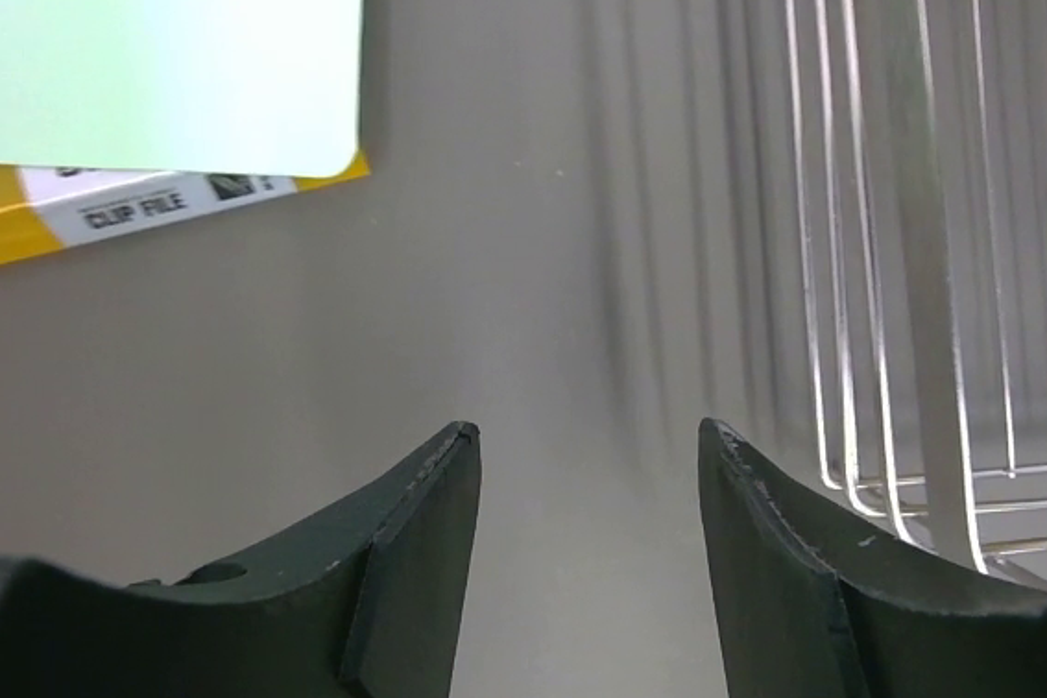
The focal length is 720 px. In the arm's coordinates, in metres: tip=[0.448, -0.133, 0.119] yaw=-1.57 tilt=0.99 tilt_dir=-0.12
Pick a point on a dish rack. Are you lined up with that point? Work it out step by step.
Dish rack: pixel (948, 82)
Where the gripper would land if lowered straight down: (538, 433)
Offset right in the image ≈ 0.154 m
Offset up in the image ≈ 0.132 m
Image right, in the arm's axes = (cos(yaw), sin(yaw)) = (cos(-1.57), sin(-1.57)) = (0.001, -1.000)
Image up, in the arm's axes = (-sin(yaw), cos(yaw)) = (1.000, 0.001)
Move = offset right × image right + offset up × image up = 0.154 × (0.001, -1.000) + 0.132 × (1.000, 0.001) = (0.132, -0.154) m
Target = tip + move = (0.448, -0.133) + (0.132, -0.154) = (0.580, -0.287) m
Length of the move = √(0.132² + (-0.154)²) = 0.203 m
Lined up (within 0.02 m)? 0.203 ≥ 0.02, so no
